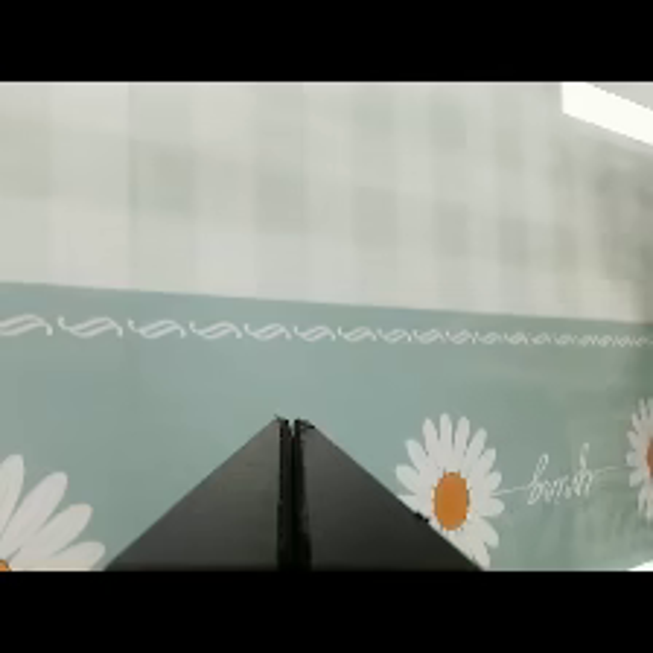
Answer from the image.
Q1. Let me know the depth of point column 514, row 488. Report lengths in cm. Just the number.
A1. 52.5

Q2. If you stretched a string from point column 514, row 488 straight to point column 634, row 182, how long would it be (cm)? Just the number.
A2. 34.3

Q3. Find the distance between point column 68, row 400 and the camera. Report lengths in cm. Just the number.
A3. 32.0

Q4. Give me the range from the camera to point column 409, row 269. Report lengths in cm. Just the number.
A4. 46.9

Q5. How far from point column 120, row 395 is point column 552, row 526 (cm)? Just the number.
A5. 37.8

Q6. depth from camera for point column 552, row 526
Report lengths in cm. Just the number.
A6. 55.4

